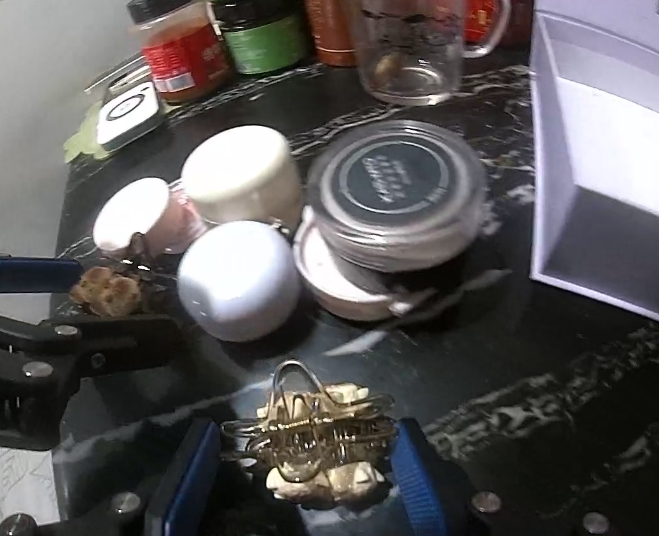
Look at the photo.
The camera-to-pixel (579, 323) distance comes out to 133 mm.
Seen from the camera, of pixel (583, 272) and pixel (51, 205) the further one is pixel (51, 205).
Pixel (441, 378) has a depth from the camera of 131 mm.
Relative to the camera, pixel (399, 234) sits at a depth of 116 mm.
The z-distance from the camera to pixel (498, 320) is 141 mm.
